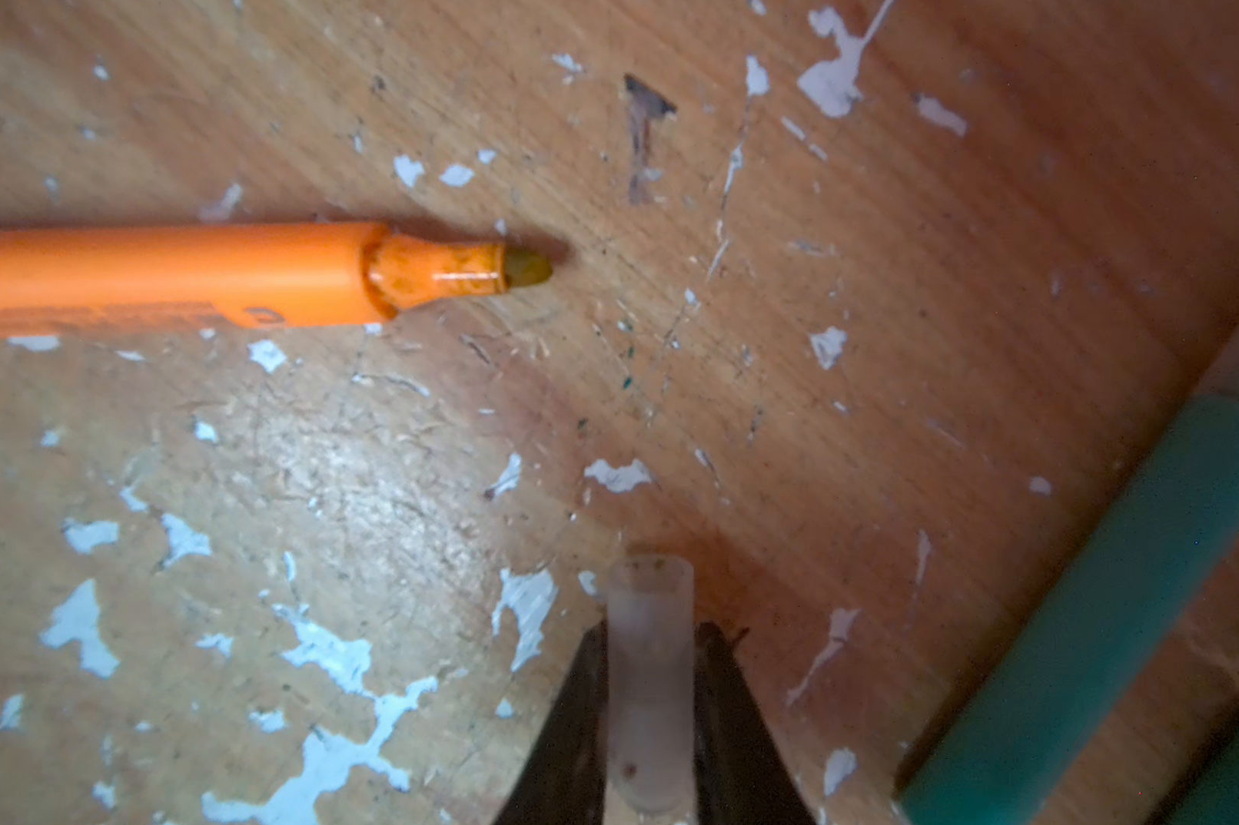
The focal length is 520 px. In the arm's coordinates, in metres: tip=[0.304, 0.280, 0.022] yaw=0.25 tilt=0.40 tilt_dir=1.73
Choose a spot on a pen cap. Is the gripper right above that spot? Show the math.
Pen cap: at (661, 598)
Where the gripper would land: (646, 653)
Error right in the picture ~ 0.002 m
Error up in the picture ~ 0.013 m
Picture right, in the arm's axes = (cos(yaw), sin(yaw)) = (cos(0.25), sin(0.25)) = (0.969, 0.247)
Picture up, in the arm's axes = (-sin(yaw), cos(yaw)) = (-0.247, 0.969)
Move = error right * picture right + error up * picture up = 0.002 * (0.969, 0.247) + 0.013 * (-0.247, 0.969) = (-0.001, 0.013) m
New position = tip + move = (0.304, 0.280) + (-0.001, 0.013) = (0.303, 0.293) m
Length of the move = sqrt((-0.001)**2 + 0.013**2) = 0.013 m
Lined up (within 0.02 m)? 0.013 < 0.02, so yes
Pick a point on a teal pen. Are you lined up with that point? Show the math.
Teal pen: at (963, 778)
Where the gripper would land: (646, 653)
Error right in the picture ~ 0.058 m
Error up in the picture ~ -0.022 m
Picture right, in the arm's axes = (cos(yaw), sin(yaw)) = (cos(0.25), sin(0.25)) = (0.969, 0.247)
Picture up, in the arm's axes = (-sin(yaw), cos(yaw)) = (-0.247, 0.969)
Move = error right * picture right + error up * picture up = 0.058 * (0.969, 0.247) + (-0.022) * (-0.247, 0.969) = (0.062, -0.007) m
New position = tip + move = (0.304, 0.280) + (0.062, -0.007) = (0.366, 0.273) m
Length of the move = sqrt(0.062**2 + (-0.007)**2) = 0.062 m
Lined up (within 0.02 m)? 0.062 >= 0.02, so no
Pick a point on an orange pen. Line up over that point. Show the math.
Orange pen: at (133, 294)
Where the gripper would land: (646, 653)
Error right in the picture ~ -0.076 m
Error up in the picture ~ 0.061 m
Picture right, in the arm's axes = (cos(yaw), sin(yaw)) = (cos(0.25), sin(0.25)) = (0.969, 0.247)
Picture up, in the arm's axes = (-sin(yaw), cos(yaw)) = (-0.247, 0.969)
Move = error right * picture right + error up * picture up = -0.076 * (0.969, 0.247) + 0.061 * (-0.247, 0.969) = (-0.089, 0.040) m
New position = tip + move = (0.304, 0.280) + (-0.089, 0.040) = (0.215, 0.320) m
Length of the move = sqrt((-0.089)**2 + 0.040**2) = 0.098 m
Lined up to begin with (within 0.02 m)? 0.098 >= 0.02, so no
